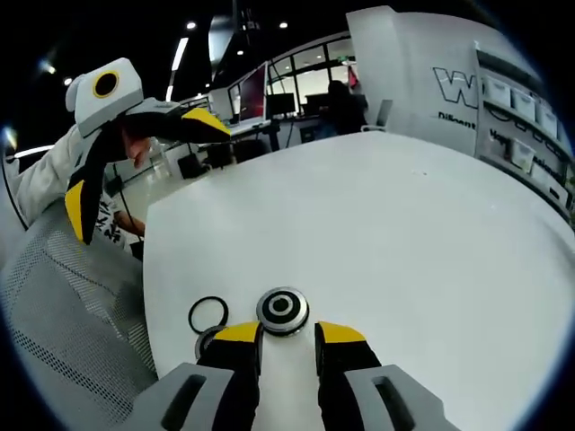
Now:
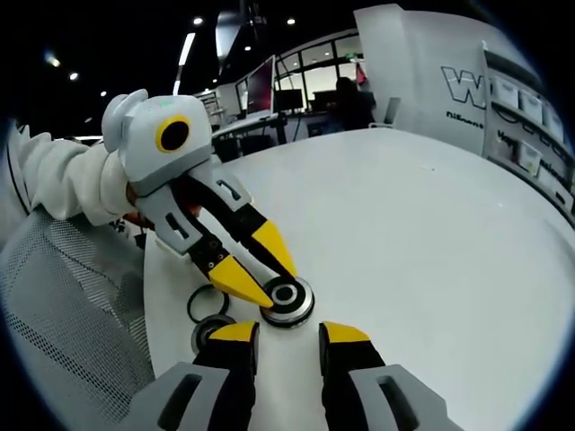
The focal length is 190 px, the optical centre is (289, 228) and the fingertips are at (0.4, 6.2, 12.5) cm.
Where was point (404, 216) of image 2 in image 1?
[396, 223]
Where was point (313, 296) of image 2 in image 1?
[307, 307]
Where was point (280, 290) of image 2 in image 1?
[277, 301]
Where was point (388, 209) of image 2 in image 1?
[380, 216]
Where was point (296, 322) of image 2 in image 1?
[292, 330]
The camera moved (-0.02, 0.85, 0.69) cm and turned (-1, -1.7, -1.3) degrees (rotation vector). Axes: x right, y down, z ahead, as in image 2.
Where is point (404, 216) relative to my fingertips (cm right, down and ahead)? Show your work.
In image 1: (396, 223)
Lens distortion: too large to triangulate
Estimated depth: about 22.5 cm
Right of the camera: about 15.7 cm
Down from the camera: about -1.7 cm
Offset = (right, down, depth) - fingertips = (15.7, -1.7, 22.5) - (0.4, 6.2, 12.5) = (15.3, -7.9, 10.0) cm
Between the fingers? no
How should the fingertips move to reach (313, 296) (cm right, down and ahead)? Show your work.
In image 1: (307, 307)
Lens distortion: small
Without the rotation = (307, 307) rotated by (1, 1.7, 1.3) degrees = (311, 304)
Parallax in y = 304 - 296 = 8 px, too small to triangulate
Estimated depth: about 13.9 cm
Right of the camera: about 1.8 cm
Down from the camera: about 5.2 cm
Offset = (right, down, depth) - fingertips = (1.8, 5.2, 13.9) - (0.4, 6.2, 12.5) = (1.4, -1.0, 1.4) cm
Between the fingers? maybe
